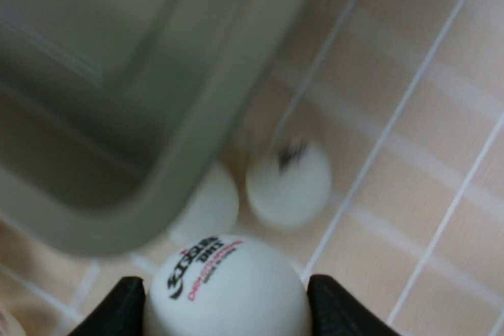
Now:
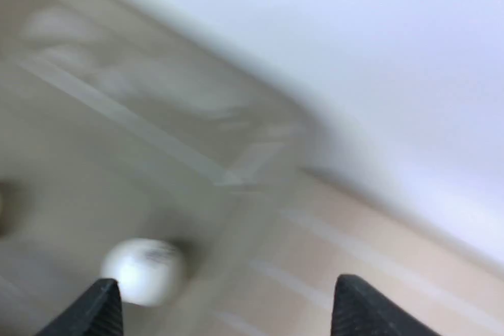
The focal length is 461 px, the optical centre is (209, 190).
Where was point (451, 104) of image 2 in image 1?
out of view
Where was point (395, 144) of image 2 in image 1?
out of view
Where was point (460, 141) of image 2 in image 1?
out of view
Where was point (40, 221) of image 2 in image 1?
out of view
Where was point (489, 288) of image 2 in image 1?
out of view
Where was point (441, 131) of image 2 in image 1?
out of view
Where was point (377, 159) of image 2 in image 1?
out of view
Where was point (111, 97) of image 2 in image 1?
out of view
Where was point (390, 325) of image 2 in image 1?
on the gripper
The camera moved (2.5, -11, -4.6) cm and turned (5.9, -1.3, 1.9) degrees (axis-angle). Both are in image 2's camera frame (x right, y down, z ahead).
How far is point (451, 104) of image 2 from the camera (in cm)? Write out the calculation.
In image 1: out of view, so can't triangulate
Depth by eye ≈ 20.1 cm
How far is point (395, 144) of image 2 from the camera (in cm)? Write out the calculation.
In image 1: out of view, so can't triangulate
Depth by eye ≈ 26.4 cm
